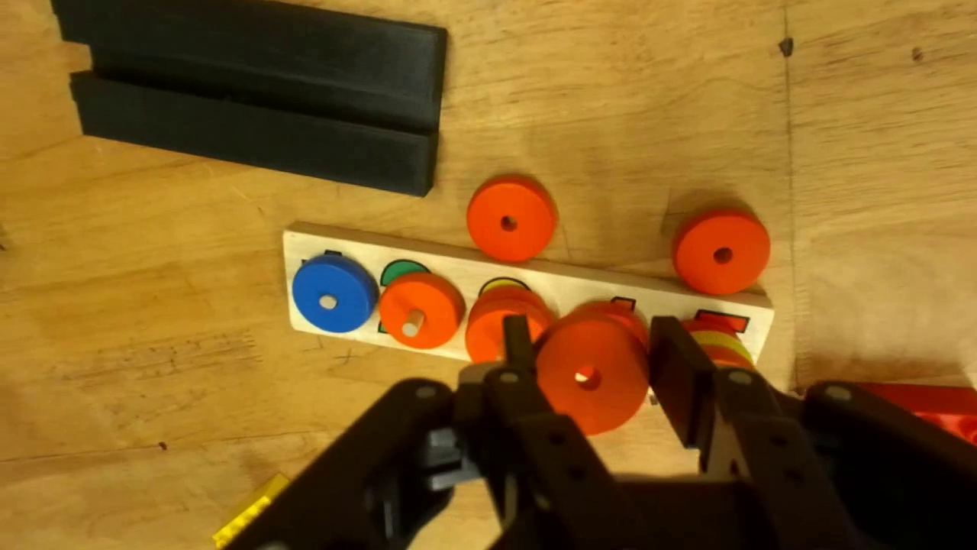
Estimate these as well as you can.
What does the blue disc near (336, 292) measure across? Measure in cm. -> 3.8 cm
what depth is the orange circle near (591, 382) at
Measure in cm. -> 17.0 cm
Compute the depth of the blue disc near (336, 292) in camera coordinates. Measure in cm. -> 24.8 cm
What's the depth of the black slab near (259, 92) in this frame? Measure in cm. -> 22.3 cm
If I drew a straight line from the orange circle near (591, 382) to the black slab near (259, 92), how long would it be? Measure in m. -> 0.170 m
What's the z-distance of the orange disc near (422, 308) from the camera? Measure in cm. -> 24.2 cm
